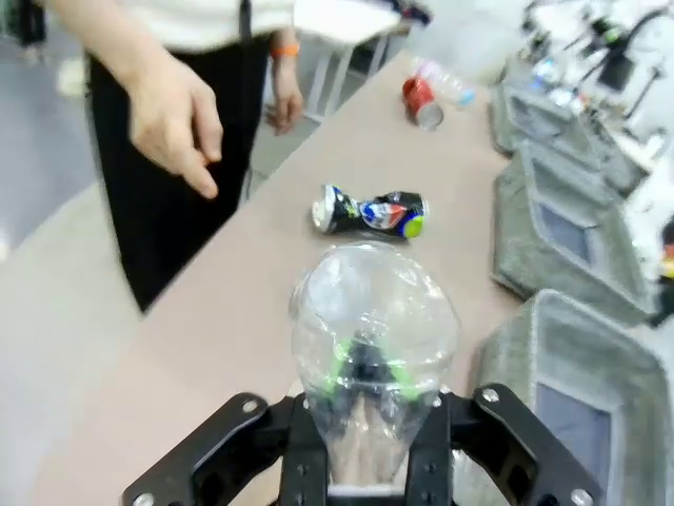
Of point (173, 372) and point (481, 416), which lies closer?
point (481, 416)

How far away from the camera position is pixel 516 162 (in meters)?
0.517

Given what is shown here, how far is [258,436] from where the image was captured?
0.346ft

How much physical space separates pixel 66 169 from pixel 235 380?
1.906m

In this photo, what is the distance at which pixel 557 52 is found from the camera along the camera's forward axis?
4.918 ft

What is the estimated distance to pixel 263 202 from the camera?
408mm

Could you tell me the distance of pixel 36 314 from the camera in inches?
41.73

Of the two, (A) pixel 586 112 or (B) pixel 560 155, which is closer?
(B) pixel 560 155

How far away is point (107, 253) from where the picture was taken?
1315 millimetres

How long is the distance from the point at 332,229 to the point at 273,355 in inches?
5.76

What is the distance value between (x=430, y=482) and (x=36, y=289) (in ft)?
5.164

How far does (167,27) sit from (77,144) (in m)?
1.821

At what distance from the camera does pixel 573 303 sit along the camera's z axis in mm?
308

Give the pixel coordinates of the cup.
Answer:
(373, 305)

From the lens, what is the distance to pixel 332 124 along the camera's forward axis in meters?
0.555

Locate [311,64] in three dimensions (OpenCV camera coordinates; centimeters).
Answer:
(-20.2, -133.8, 239.3)

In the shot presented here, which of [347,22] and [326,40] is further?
[347,22]

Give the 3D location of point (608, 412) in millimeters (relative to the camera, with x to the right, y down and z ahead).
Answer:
(307, 176, 336)
